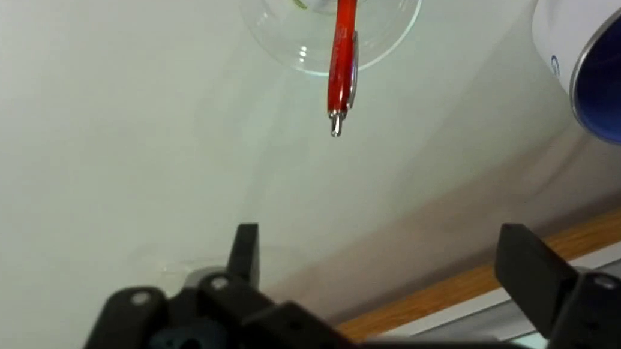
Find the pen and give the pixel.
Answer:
(342, 57)

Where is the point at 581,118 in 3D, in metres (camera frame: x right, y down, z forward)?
(0.147, -0.030, 0.248)

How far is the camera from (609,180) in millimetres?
372

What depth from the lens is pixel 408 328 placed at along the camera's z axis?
349 millimetres

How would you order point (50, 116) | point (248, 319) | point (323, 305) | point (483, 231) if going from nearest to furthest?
point (248, 319) < point (50, 116) < point (483, 231) < point (323, 305)

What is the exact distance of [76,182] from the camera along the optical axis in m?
0.415

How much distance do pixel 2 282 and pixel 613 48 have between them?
2.164 ft

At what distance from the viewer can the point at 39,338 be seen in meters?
0.616

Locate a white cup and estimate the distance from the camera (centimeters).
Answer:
(572, 21), 24.0 centimeters

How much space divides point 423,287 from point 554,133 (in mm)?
212

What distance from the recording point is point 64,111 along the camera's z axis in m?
0.364

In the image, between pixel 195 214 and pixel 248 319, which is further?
pixel 195 214

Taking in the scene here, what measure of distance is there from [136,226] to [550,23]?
0.396 metres

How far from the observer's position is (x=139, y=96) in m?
0.351

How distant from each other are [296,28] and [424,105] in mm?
113

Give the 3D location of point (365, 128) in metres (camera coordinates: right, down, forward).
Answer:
(0.044, -0.037, 0.358)

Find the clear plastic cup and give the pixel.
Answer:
(290,36)

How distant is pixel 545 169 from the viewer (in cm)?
37.0

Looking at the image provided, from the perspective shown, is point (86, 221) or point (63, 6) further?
point (86, 221)

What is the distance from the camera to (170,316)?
0.351 ft
